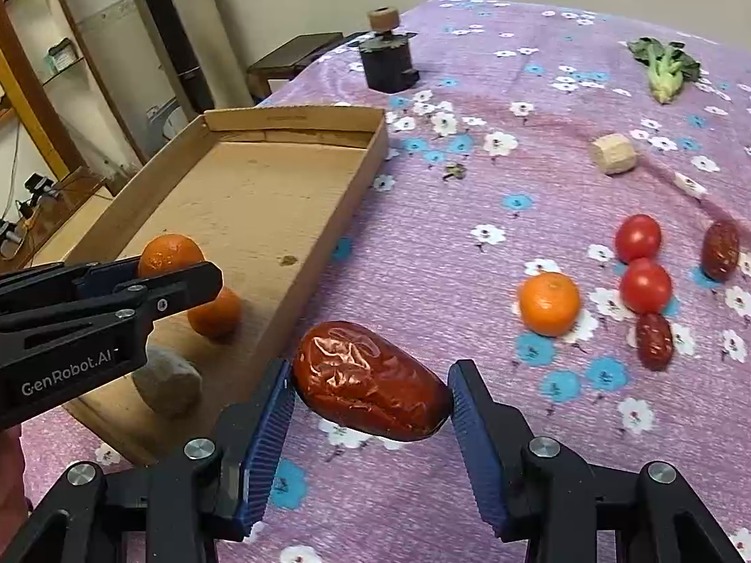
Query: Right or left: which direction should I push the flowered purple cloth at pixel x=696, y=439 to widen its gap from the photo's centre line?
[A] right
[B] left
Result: A
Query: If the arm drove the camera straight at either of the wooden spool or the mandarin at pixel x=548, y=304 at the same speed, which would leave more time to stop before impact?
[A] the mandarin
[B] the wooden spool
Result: B
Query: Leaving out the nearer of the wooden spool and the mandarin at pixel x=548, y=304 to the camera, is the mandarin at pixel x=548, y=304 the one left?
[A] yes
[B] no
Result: B
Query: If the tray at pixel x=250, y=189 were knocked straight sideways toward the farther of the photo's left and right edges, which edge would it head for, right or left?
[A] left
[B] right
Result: B
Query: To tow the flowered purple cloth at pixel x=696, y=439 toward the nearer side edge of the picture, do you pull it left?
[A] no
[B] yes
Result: A
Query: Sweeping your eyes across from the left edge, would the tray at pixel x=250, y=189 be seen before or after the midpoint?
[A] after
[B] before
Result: B
